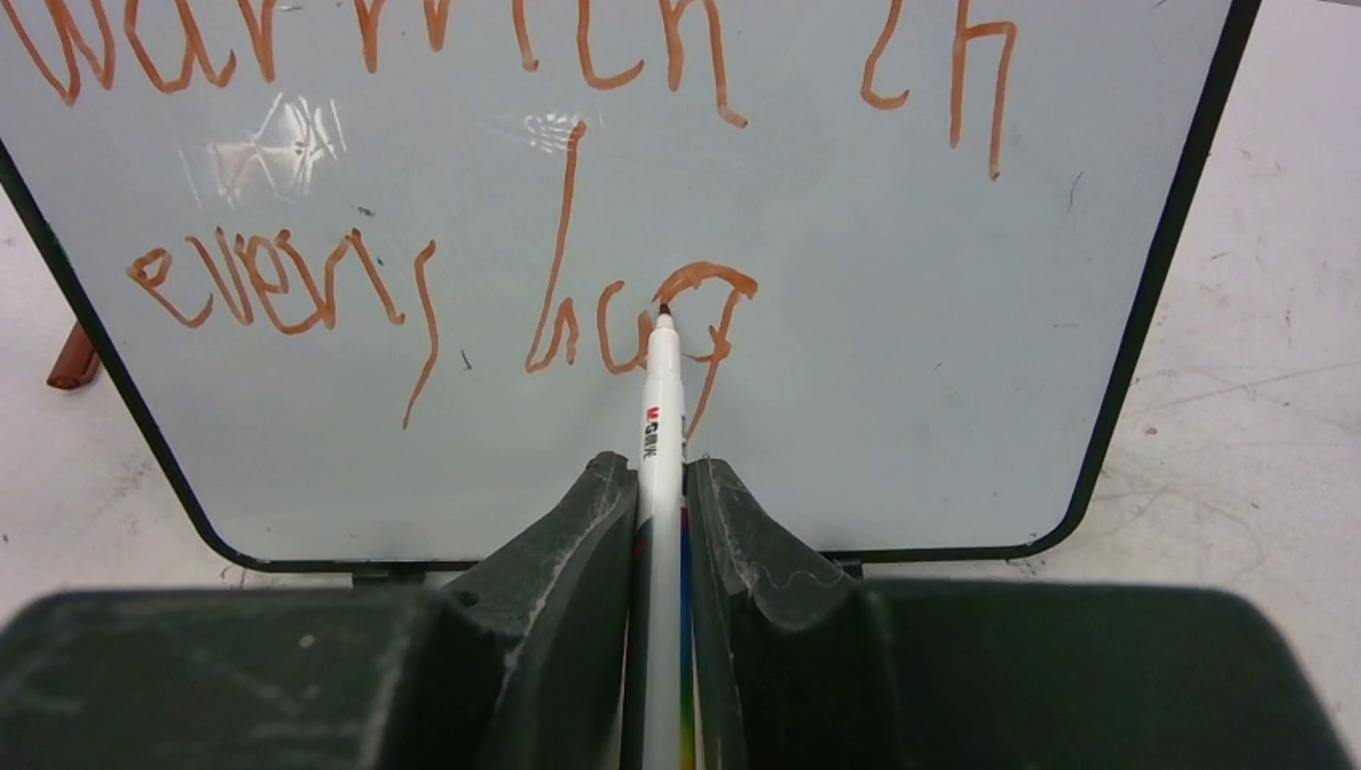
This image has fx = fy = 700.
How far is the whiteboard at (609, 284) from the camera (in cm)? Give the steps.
Physical size ≈ 29.7 cm
Opposite edges: (63, 284), (1157, 284)
Apparent size = 1157 − 63 = 1094 px
Distance from the camera = focal length × physical size ÷ apparent size = 700 × 29.7 ÷ 1094 = 19.0 cm
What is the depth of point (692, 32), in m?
0.153
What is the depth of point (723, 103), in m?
0.161
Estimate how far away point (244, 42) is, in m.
0.156
